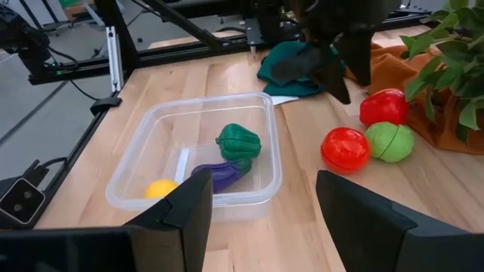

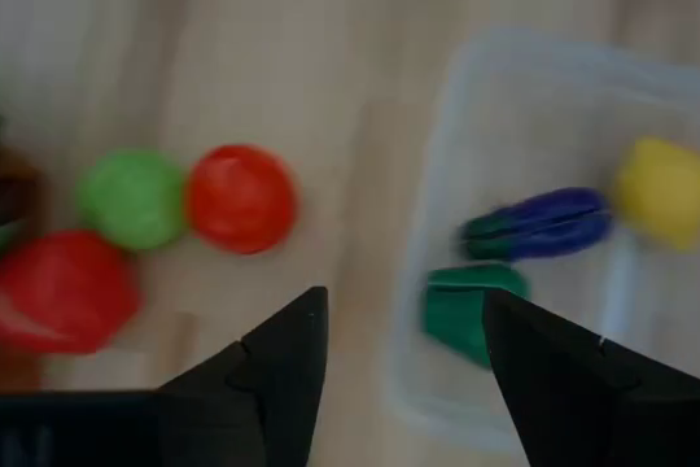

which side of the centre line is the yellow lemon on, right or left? right
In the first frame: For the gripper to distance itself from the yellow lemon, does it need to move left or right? right
